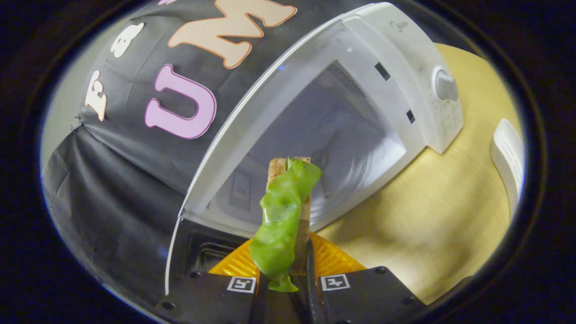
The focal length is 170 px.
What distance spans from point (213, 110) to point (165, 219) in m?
0.617

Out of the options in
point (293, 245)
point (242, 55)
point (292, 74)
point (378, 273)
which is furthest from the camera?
point (242, 55)

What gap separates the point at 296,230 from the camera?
98 mm

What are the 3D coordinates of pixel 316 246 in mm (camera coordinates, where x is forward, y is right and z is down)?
(108, 22, 73)

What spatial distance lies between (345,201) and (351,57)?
0.234m

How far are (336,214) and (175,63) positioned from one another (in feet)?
2.268

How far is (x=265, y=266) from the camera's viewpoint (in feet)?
0.260

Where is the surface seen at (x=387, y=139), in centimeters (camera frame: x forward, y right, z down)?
(22.5, 16.1, -4.3)

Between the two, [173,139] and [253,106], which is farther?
[173,139]

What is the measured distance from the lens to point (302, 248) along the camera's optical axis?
0.107 m

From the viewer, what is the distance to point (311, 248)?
0.103 meters

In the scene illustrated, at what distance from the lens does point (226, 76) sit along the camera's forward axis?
0.441 metres

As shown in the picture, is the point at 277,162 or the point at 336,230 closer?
the point at 277,162

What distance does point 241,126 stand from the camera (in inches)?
5.26

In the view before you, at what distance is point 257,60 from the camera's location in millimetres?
420

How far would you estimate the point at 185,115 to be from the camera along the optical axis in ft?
1.630

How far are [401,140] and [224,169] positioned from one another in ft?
0.744

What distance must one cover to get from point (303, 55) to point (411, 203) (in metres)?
0.259

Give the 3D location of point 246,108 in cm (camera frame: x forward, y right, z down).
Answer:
(12.5, -3.4, -5.0)

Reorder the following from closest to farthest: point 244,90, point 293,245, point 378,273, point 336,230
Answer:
point 378,273, point 293,245, point 336,230, point 244,90

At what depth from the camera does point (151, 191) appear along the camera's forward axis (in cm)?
56.6

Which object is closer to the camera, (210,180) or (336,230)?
(210,180)

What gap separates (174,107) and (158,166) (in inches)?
14.00
